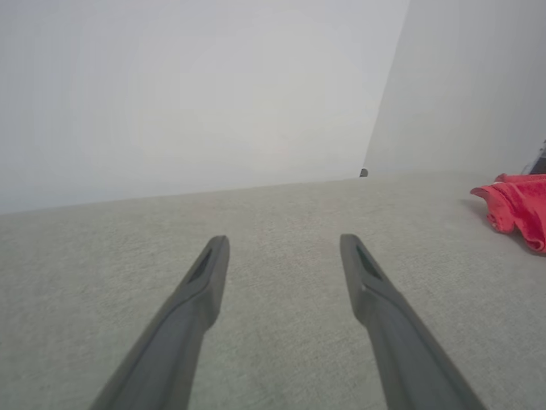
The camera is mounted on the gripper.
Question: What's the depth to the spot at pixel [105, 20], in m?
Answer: Approximately 0.371 m.

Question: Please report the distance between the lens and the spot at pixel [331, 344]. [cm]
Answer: 19.4 cm, roughly.

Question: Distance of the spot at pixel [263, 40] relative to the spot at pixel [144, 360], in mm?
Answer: Around 500 mm, point to point.

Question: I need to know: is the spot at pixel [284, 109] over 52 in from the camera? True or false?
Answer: False

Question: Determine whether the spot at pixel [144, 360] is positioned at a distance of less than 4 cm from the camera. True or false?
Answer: False

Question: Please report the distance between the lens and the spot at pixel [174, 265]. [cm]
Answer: 24.9 cm from the camera.

